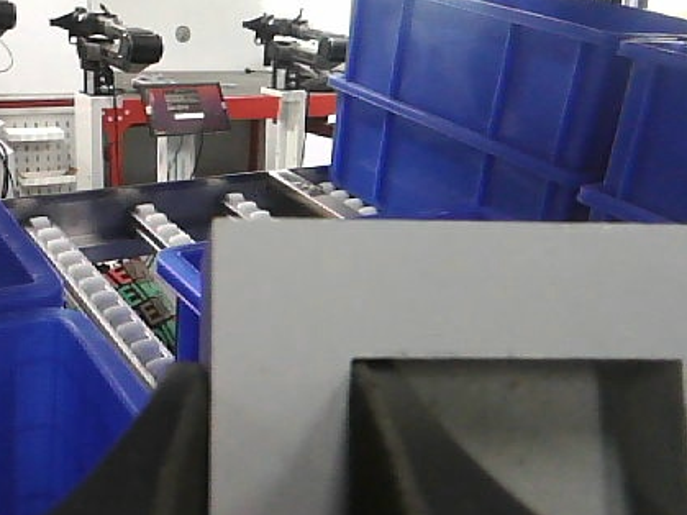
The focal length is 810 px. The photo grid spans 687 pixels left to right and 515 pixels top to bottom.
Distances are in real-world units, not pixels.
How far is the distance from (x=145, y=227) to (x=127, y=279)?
77 millimetres

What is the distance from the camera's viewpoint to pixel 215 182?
1177 millimetres

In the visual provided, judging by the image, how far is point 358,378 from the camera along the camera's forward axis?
112 mm

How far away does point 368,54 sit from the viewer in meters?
1.158

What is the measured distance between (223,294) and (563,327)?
0.049 meters

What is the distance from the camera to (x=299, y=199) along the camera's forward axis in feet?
3.859

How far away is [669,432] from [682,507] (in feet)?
0.034

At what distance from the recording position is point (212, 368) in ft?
0.362

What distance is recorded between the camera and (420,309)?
0.385 feet

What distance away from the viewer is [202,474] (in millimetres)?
103

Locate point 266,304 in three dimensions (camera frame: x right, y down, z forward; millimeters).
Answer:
(-11, 7, 113)

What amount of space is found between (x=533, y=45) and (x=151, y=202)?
0.537m

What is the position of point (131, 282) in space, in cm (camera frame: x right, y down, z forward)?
(-26.5, 3.2, 100.4)

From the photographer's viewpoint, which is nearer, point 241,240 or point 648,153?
point 241,240

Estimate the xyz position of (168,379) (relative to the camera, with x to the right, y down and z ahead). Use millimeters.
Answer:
(-24, 16, 108)

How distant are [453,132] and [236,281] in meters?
0.951

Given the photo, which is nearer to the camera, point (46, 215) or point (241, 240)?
point (241, 240)

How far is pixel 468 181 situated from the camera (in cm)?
105.1

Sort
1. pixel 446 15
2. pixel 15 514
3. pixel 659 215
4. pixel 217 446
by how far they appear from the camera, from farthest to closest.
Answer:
pixel 446 15 → pixel 659 215 → pixel 15 514 → pixel 217 446

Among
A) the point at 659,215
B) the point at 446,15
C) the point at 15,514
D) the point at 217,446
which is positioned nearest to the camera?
the point at 217,446

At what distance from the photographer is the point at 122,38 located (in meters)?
1.630

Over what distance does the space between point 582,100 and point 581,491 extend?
2.688 feet
